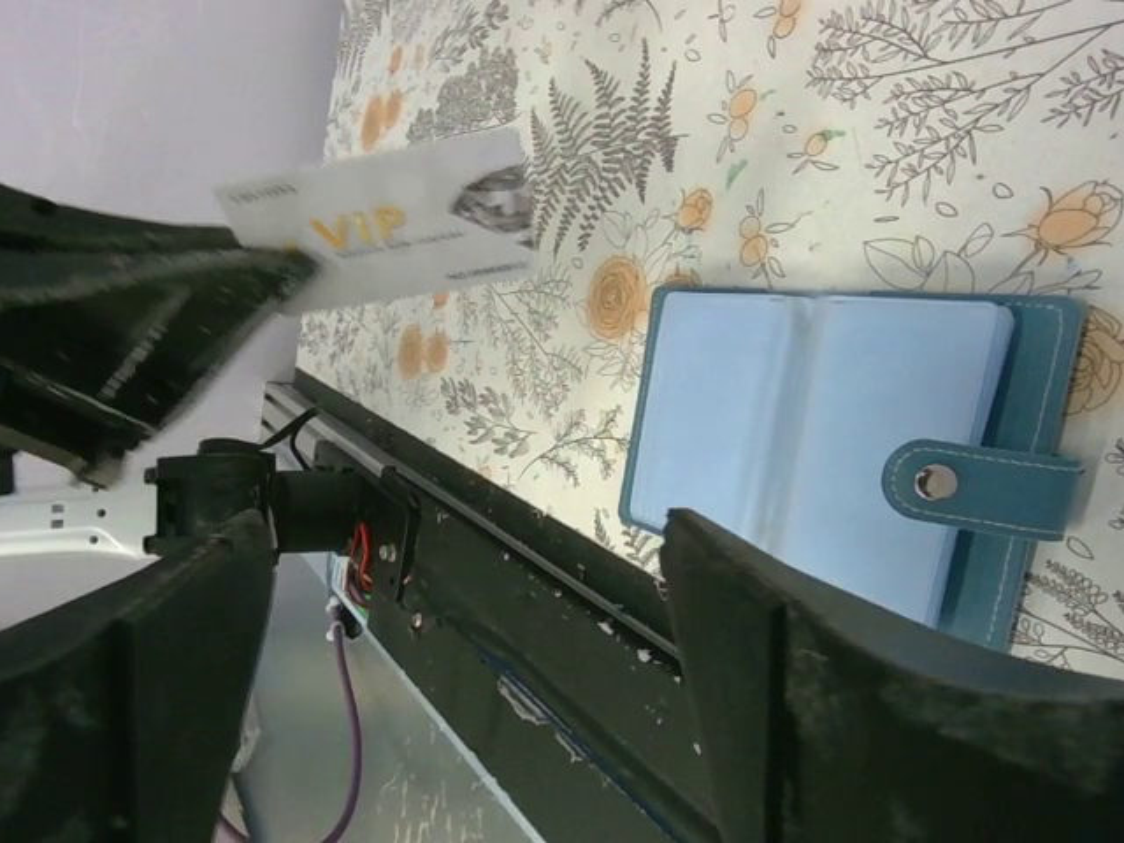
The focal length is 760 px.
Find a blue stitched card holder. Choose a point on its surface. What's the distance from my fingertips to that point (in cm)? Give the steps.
Where the fingertips would meet: at (466, 524), depth ≈ 14.9 cm
Blue stitched card holder: at (849, 417), depth ≈ 23.8 cm
Forward = object depth - fingertip depth = 23.8 - 14.9 = 8.9 cm
Right of the fingertips ≈ 12.0 cm
Down from the fingertips ≈ -2.2 cm
Straight-line distance = √(forward² + right² + down²) = √(8.9² + 12.0² + (-2.2)²) = 15.1 cm
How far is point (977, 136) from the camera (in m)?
0.223
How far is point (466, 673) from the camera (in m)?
0.447
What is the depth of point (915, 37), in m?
0.240
